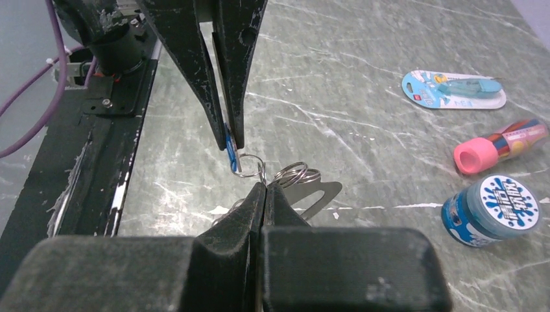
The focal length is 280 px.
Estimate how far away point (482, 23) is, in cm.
55.0
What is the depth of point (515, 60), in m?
0.502
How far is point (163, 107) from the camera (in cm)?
40.7
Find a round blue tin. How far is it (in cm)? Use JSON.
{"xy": [491, 214], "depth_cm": 27.8}
